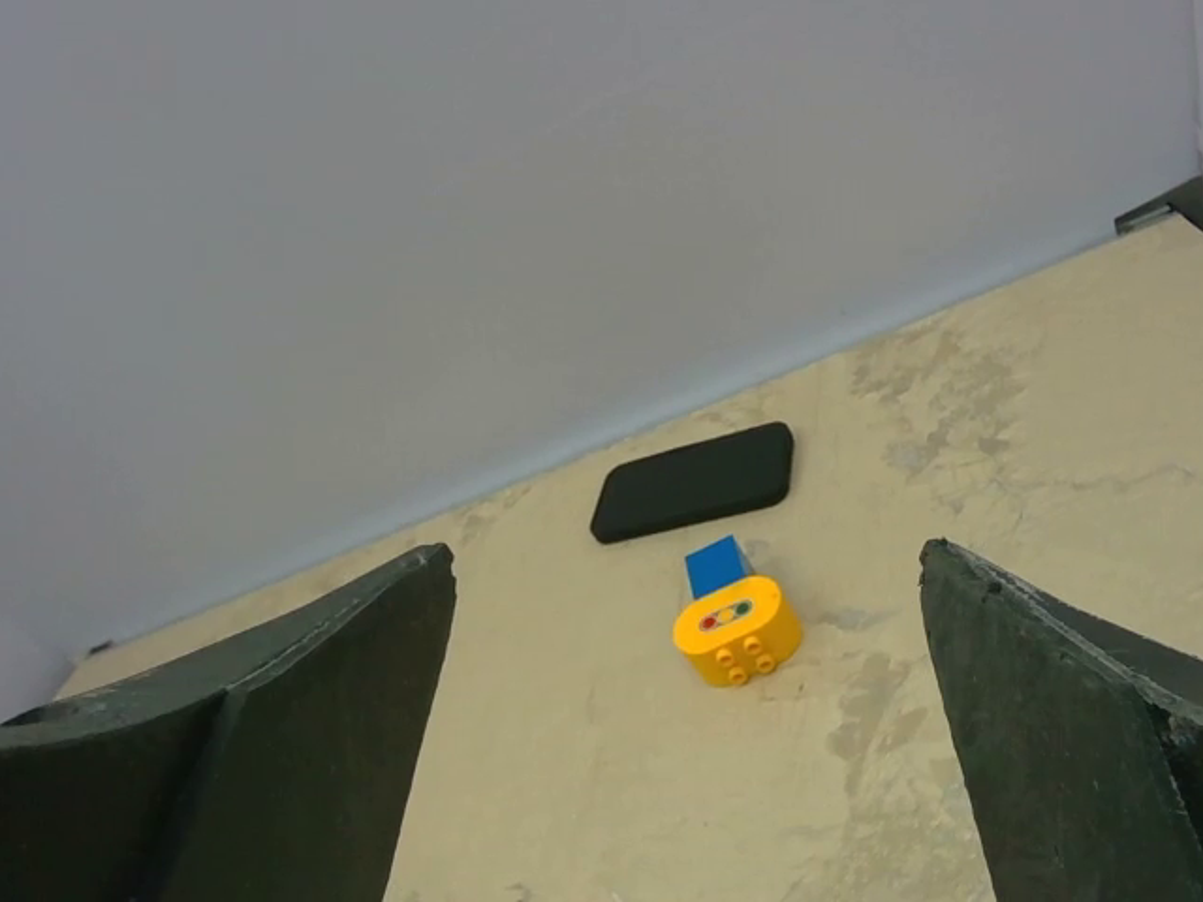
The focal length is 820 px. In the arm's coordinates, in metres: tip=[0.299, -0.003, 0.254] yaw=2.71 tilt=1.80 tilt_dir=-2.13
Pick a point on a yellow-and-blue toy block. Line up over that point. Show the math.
Yellow-and-blue toy block: at (734, 621)
Spot straight below the gripper: below the picture
Error right in the picture ~ -0.066 m
Error up in the picture ~ 0.207 m
Picture right, in the arm's axes = (cos(yaw), sin(yaw)) = (cos(2.71), sin(2.71)) = (-0.908, 0.418)
Picture up, in the arm's axes = (-sin(yaw), cos(yaw)) = (-0.418, -0.908)
Move = error right * picture right + error up * picture up = -0.066 * (-0.908, 0.418) + 0.207 * (-0.418, -0.908) = (-0.027, -0.216) m
Target = tip + move = (0.299, -0.003) + (-0.027, -0.216) = (0.272, -0.219) m
Distance to move = sqrt((-0.027)**2 + (-0.216)**2) = 0.218 m
Lined up already (within 0.02 m)? 0.218 >= 0.02, so no
